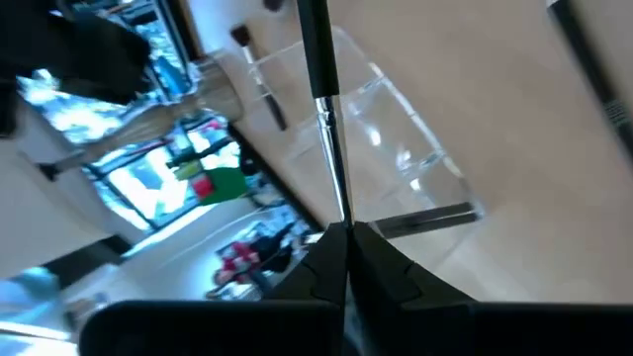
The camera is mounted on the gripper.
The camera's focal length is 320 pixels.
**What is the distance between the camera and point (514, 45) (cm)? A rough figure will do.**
around 14 cm

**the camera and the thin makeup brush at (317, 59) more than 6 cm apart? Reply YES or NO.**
YES

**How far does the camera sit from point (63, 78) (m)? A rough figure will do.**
around 0.23 m

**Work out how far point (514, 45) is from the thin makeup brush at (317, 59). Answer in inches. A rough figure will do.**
around 4 in

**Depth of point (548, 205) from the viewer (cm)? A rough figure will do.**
around 18 cm

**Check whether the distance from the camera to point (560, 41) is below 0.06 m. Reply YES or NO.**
NO

